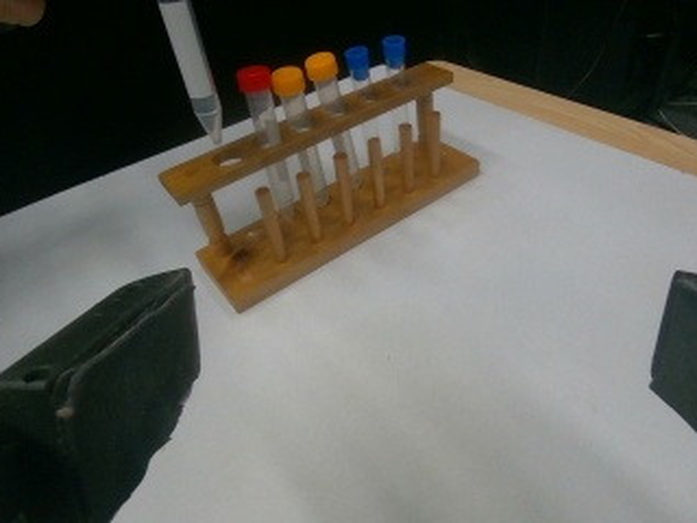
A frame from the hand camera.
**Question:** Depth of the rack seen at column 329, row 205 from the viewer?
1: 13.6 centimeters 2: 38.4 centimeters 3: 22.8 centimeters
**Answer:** 2

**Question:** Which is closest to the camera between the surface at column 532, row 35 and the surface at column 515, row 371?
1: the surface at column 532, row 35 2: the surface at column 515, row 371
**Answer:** 2

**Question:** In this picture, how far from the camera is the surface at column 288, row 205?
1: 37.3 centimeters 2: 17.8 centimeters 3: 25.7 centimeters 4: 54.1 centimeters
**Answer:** 1

